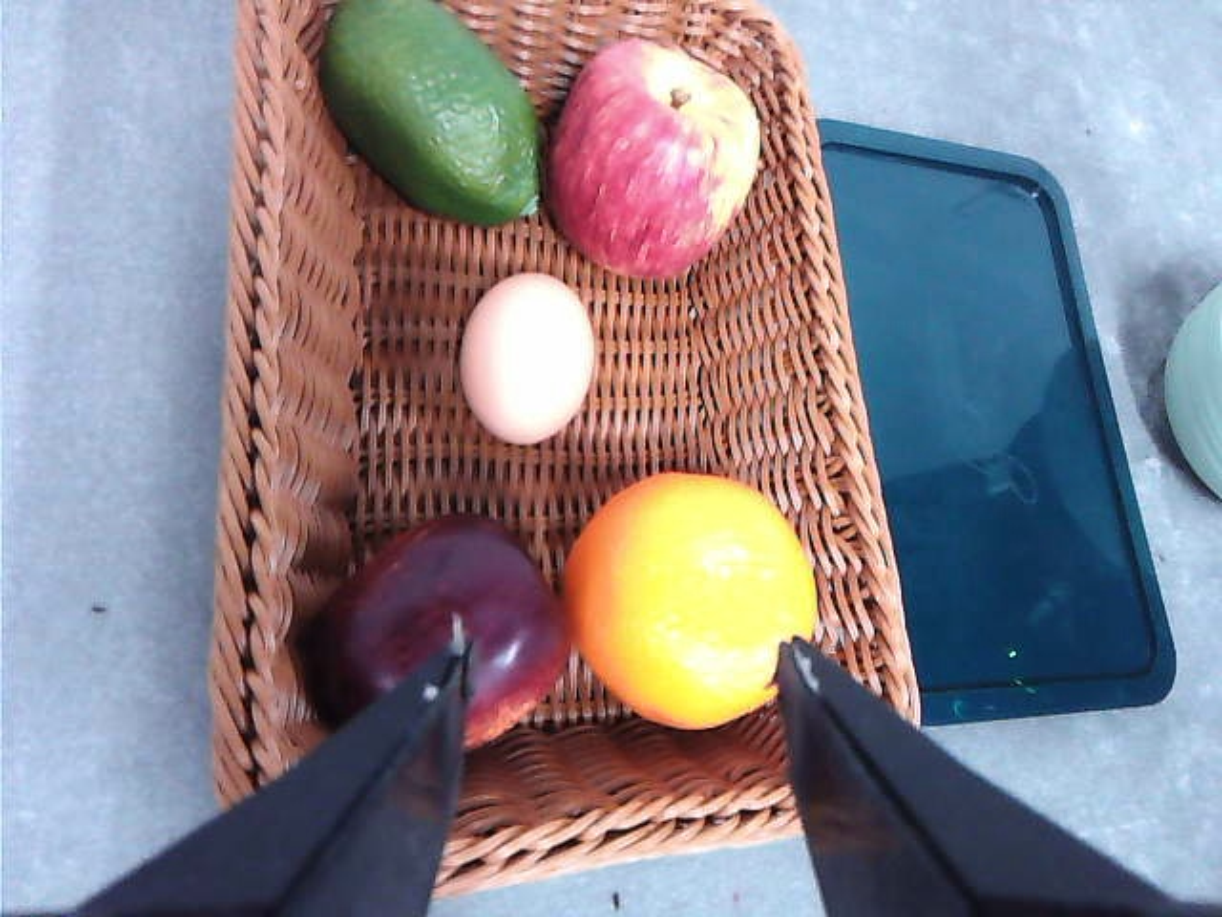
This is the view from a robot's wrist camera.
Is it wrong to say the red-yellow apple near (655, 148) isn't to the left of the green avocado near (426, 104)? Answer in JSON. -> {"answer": "no"}
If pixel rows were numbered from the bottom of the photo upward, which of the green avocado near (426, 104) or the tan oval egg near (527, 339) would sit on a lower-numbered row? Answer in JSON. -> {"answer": "the tan oval egg"}
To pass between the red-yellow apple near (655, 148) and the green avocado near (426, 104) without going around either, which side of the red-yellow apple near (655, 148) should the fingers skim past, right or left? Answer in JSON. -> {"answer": "left"}
